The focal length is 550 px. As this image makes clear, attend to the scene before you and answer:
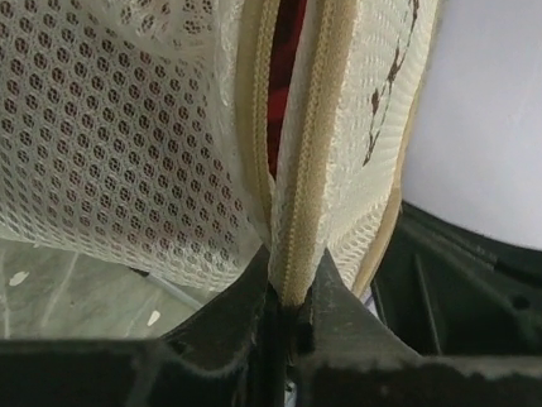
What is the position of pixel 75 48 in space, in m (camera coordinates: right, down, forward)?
(-0.044, -0.035, 0.125)

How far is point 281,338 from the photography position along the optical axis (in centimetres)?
8.5

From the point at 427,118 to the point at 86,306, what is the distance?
53.6 centimetres

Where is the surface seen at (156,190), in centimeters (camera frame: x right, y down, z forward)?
(-2.7, -0.3, 13.6)

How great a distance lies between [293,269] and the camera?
10.4 centimetres

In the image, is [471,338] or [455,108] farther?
[455,108]

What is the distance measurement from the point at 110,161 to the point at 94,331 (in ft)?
0.598

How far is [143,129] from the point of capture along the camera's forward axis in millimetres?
131

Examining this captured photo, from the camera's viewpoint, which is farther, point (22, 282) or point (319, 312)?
point (22, 282)

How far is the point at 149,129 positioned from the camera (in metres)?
0.130

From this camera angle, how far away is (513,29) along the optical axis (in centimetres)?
61.4

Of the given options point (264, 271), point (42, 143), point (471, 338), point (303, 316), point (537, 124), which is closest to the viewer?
point (303, 316)

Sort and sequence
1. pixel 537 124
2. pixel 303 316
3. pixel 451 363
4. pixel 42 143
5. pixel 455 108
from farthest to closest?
pixel 455 108, pixel 537 124, pixel 42 143, pixel 303 316, pixel 451 363

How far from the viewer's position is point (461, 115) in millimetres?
671

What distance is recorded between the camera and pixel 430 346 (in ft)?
0.799

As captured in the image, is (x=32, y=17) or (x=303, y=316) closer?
(x=303, y=316)

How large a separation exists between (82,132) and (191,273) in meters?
0.044

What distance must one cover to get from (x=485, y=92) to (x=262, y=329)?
0.642 meters

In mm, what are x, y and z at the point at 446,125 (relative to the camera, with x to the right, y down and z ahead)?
(228, -101, 684)

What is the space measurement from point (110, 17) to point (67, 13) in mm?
10

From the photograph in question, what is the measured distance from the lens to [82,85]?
128 millimetres

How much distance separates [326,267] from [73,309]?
0.641 ft

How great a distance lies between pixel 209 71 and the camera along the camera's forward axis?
121 mm
